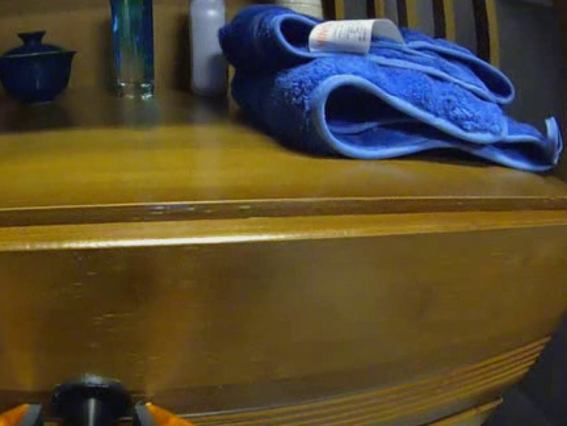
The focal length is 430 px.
Distance from the surface at (55, 132) to the surface at (395, 33)?
roughly 19 centimeters
Quick sanity check: the surface at (395, 33) more than 27 centimeters out from the camera?
no
Work out how far the surface at (386, 122) is from the camera's viewpoint.
roughly 20 centimeters
how far away is the surface at (297, 283) from the camera in this shot
roughly 12 centimeters
How far into the scene is the surface at (173, 136), counting from the camera?
roughly 20 centimeters
